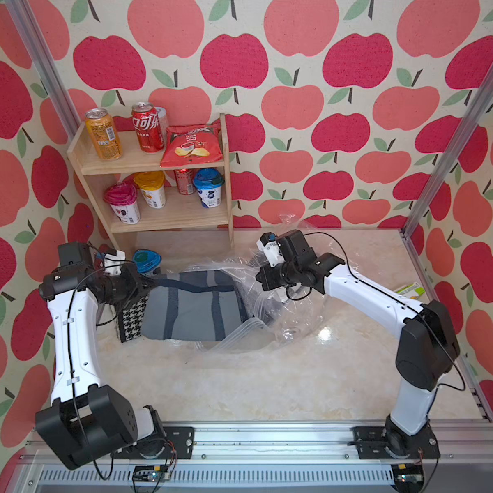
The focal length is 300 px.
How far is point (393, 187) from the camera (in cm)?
112.4
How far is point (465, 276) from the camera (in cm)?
94.0
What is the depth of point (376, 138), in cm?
97.7
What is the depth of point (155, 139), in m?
0.798
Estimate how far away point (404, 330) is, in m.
0.476
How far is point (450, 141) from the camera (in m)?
0.967
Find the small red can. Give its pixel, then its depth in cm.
(183, 177), 97.6 cm
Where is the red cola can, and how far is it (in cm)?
(145, 116), 74.9 cm
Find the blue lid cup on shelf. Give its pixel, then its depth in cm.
(208, 182), 93.9 cm
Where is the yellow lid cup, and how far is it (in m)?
(151, 184), 0.927 m
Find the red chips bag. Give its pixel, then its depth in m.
(201, 142), 0.788 m
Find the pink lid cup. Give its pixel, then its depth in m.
(123, 197), 0.877 m
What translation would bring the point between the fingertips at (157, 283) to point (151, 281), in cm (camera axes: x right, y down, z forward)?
-0.8, -0.5, -1.6
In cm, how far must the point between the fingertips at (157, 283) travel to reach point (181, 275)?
7.2
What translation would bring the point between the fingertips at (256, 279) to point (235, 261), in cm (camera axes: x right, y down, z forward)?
-6.1, -5.0, 1.4
